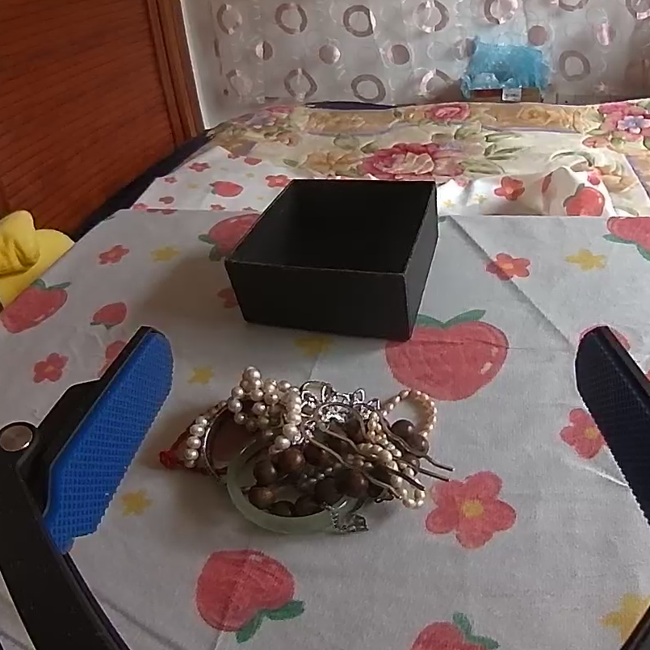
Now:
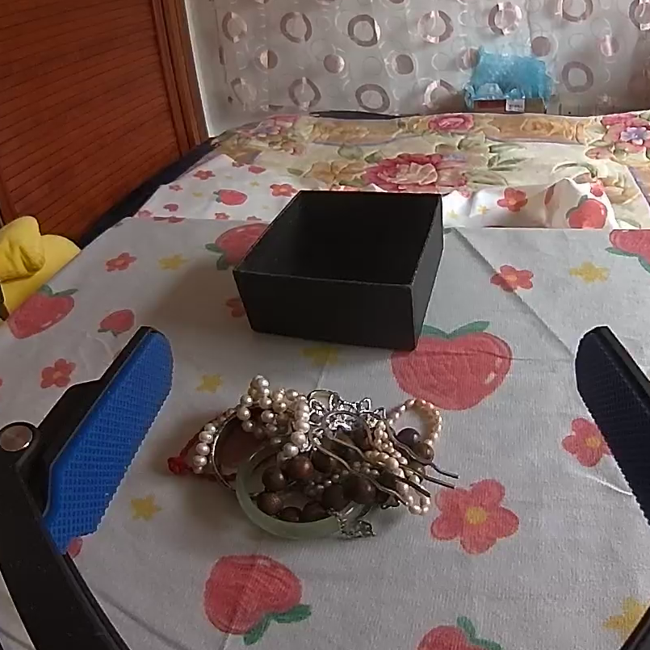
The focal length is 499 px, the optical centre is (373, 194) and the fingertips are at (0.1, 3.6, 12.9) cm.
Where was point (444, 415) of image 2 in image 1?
[439, 406]
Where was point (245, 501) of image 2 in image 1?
[236, 495]
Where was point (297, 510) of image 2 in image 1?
[289, 504]
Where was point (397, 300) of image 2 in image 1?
[391, 289]
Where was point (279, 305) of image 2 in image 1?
[272, 295]
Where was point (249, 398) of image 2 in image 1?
[241, 390]
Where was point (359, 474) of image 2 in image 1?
[352, 467]
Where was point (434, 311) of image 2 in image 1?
[429, 300]
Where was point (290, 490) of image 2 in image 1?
[282, 483]
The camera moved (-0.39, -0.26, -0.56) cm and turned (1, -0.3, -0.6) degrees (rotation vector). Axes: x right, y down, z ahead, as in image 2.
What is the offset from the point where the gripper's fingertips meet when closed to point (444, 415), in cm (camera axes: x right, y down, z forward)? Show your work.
In image 1: (439, 406)
Lens distortion: too large to triangulate
Estimated depth ~ 27.2 cm
Right of the camera ~ 4.2 cm
Down from the camera ~ 13.1 cm
Offset = (right, down, depth) - fingertips = (4.2, 13.1, 27.2) - (0.1, 3.6, 12.9) = (4.1, 9.5, 14.3) cm
Is that point where the fingertips would close? no
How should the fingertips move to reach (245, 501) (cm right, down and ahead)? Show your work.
In image 1: (236, 495)
Lens distortion: too large to triangulate
Estimated depth ~ 20.9 cm
Right of the camera ~ -6.4 cm
Down from the camera ~ 15.3 cm
Offset = (right, down, depth) - fingertips = (-6.4, 15.3, 20.9) - (0.1, 3.6, 12.9) = (-6.5, 11.7, 8.0) cm
Is that point where the fingertips would close? no
